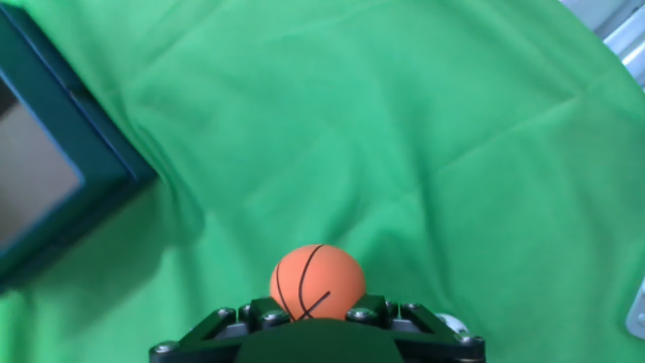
Q: How far is the spot at pixel <19, 220> from the spot at pixel <74, 114>?
1) 106 millimetres
2) 273 millimetres
3) 67 millimetres
4) 170 millimetres
A: 1
Q: Find the depth of the spot at pixel <74, 114>.
1) 293 millimetres
2) 200 millimetres
A: 1
Q: How far is the spot at pixel <19, 220> from where the picture was taken?
1) 159 millimetres
2) 337 millimetres
A: 2
Q: How far is it from the spot at pixel <420, 67> over to the spot at pixel <249, 116>?
1) 242 millimetres
2) 120 millimetres
3) 60 millimetres
A: 2
Q: Find the real distance, not the image one, between the spot at pixel <79, 196> and the spot at pixel <396, 295>.
1) 209 millimetres
2) 435 millimetres
3) 905 millimetres
4) 101 millimetres
A: 1
Q: Next: depth of the spot at pixel <396, 295> minus depth of the spot at pixel <79, 196>.
1) 29 millimetres
2) 46 millimetres
A: 2
